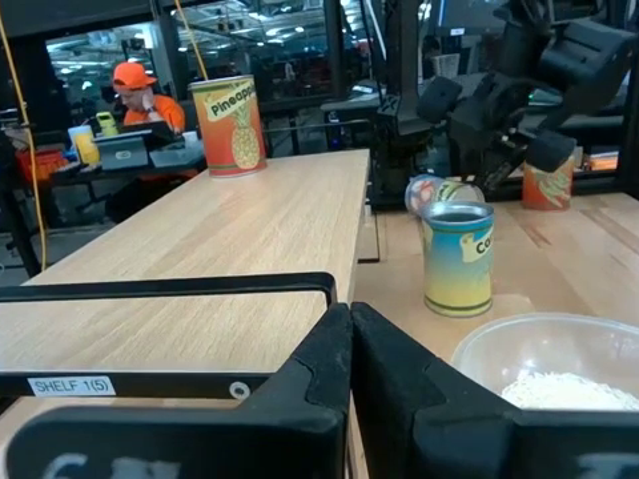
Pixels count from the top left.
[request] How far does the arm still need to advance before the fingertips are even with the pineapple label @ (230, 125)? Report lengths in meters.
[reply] Roughly 0.367 m
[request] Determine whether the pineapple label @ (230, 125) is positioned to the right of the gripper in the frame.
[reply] No
